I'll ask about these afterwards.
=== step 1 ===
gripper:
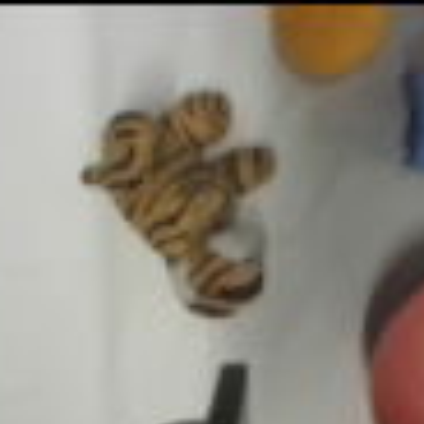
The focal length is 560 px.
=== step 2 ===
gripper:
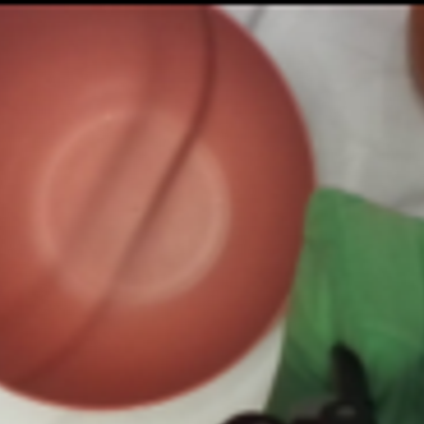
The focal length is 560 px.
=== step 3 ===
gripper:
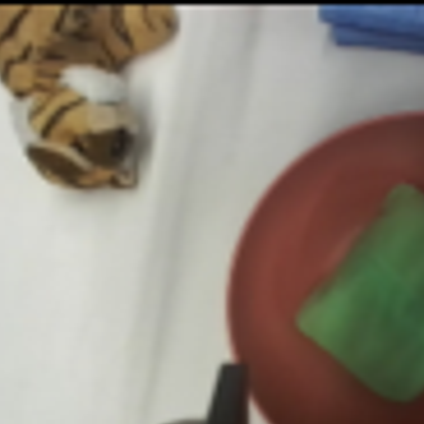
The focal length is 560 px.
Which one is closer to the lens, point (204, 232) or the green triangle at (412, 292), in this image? the green triangle at (412, 292)
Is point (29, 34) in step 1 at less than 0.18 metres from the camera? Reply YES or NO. NO
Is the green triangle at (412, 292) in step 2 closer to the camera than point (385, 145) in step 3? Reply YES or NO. YES
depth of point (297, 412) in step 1 approximately 0.402 metres
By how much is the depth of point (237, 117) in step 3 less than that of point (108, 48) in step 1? 0.058 metres
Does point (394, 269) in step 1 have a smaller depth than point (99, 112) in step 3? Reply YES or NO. NO
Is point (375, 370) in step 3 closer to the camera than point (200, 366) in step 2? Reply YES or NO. NO
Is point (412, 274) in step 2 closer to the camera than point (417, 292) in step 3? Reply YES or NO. YES
